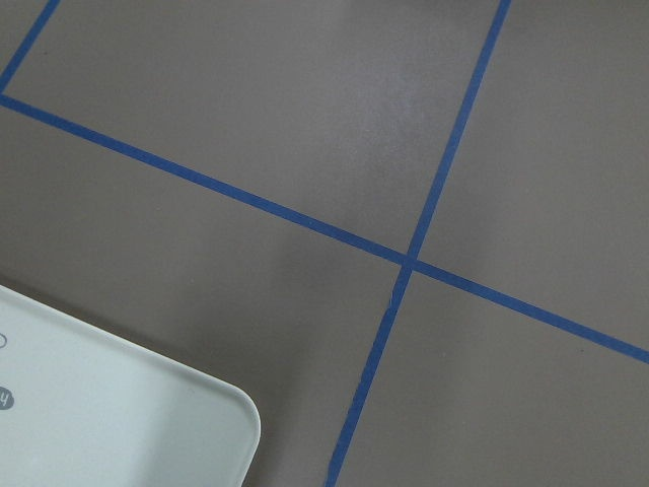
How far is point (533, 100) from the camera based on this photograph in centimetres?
44.7

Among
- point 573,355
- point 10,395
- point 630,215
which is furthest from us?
point 630,215

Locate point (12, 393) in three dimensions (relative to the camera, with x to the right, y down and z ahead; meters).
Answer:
(-0.247, 0.120, 0.369)

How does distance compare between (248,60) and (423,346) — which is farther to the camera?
(248,60)

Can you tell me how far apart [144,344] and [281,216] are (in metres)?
0.155

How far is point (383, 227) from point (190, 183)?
176mm

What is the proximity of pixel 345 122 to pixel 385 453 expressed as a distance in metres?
0.288

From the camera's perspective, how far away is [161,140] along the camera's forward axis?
42.1cm

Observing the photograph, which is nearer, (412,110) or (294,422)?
(294,422)

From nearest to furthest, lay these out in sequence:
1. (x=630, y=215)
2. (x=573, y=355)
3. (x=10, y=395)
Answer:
(x=10, y=395)
(x=573, y=355)
(x=630, y=215)

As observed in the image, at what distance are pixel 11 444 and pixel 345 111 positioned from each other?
1.280 ft

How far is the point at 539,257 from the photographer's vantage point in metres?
0.415

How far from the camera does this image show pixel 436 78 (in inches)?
17.60

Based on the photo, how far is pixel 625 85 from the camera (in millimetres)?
455

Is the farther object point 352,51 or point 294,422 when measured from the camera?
point 352,51

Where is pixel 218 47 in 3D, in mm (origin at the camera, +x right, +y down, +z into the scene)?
(-101, -184, 443)

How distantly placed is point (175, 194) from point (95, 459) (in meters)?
0.221

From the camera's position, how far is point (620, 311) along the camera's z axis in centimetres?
40.8

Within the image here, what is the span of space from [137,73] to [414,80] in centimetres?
25.9

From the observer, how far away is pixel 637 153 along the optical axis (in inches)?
17.36

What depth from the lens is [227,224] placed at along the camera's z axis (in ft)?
1.338

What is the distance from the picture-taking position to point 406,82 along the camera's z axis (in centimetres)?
44.5

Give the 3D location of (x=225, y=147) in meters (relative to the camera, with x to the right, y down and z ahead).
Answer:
(-0.089, -0.085, 0.422)
